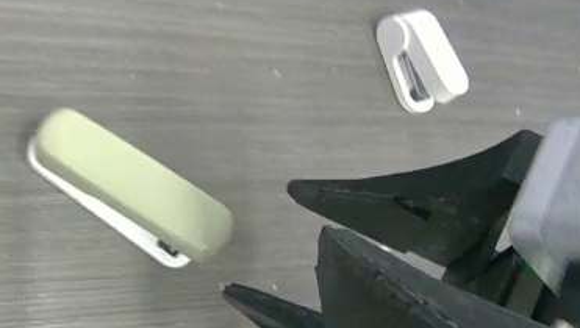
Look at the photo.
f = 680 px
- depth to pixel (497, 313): 10.2 centimeters
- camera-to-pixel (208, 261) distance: 38.1 centimeters
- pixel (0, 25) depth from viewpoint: 33.7 centimeters
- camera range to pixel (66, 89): 35.1 centimeters
